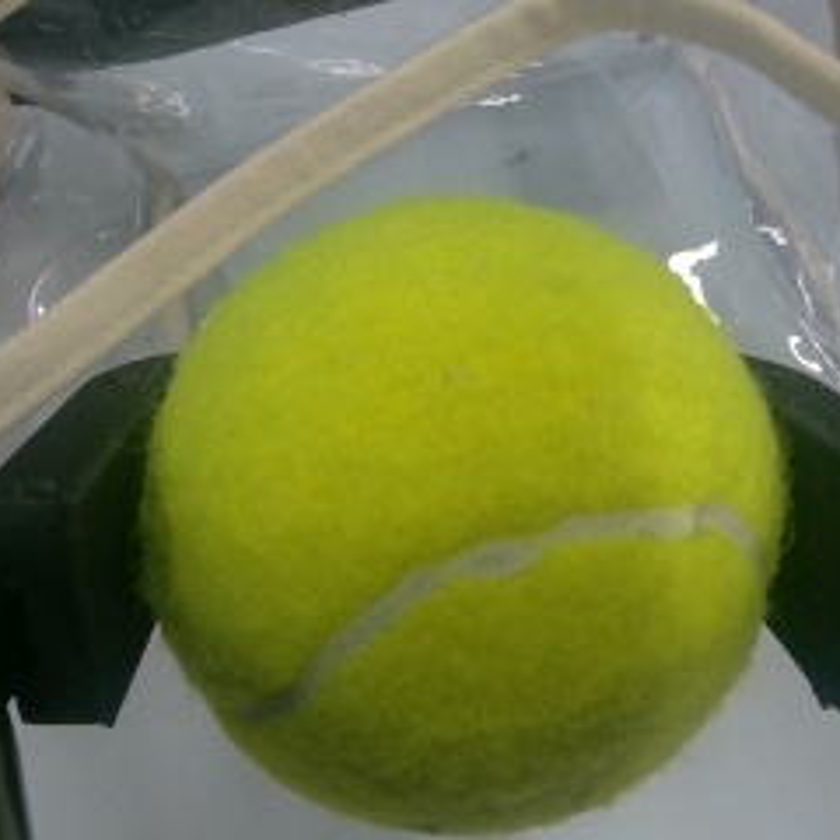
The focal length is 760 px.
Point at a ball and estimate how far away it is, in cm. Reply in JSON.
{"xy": [463, 509], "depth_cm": 6.7}
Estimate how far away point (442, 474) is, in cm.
6.7
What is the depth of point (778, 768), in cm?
23.1
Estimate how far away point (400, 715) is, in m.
0.069
